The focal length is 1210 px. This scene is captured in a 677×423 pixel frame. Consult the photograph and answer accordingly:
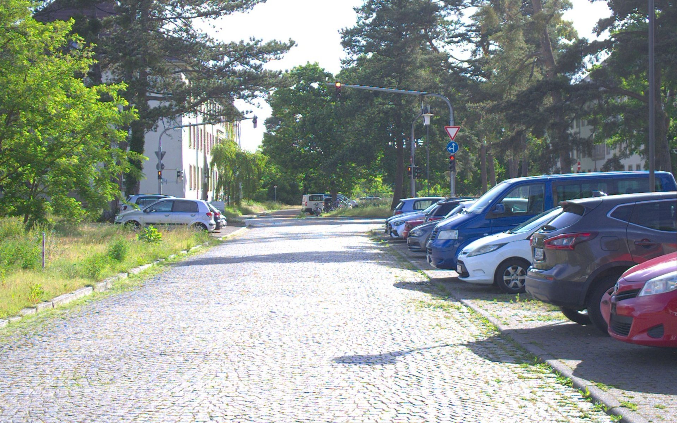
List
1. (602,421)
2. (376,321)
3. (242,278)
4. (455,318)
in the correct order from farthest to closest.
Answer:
(242,278), (455,318), (376,321), (602,421)

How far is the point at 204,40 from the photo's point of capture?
226 ft

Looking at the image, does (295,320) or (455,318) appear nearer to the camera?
(295,320)

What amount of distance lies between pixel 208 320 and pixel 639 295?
5.72 meters

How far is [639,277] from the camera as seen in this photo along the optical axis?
37.2 feet

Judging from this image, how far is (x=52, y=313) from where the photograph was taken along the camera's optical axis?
17.0 m

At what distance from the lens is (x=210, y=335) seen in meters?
13.3

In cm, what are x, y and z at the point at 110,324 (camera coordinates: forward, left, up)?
(1477, 276, -143)

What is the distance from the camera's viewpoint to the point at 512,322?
15011mm

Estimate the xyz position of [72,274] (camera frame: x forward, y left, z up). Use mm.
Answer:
(21096, 4607, -1165)

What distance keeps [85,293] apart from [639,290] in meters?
10.7

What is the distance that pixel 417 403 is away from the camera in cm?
903

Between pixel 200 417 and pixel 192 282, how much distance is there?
1398 centimetres

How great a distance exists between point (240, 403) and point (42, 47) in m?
36.1

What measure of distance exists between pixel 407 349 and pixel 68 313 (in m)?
6.47

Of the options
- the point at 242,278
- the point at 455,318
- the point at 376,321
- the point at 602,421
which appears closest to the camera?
the point at 602,421

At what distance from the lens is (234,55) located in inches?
2622

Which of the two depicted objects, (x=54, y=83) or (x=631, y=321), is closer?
(x=631, y=321)

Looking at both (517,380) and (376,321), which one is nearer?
(517,380)

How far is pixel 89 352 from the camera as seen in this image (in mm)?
12085

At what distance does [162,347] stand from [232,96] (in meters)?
52.3

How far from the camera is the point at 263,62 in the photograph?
6752cm

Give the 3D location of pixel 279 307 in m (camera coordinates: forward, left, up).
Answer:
(16.59, 0.78, -1.37)
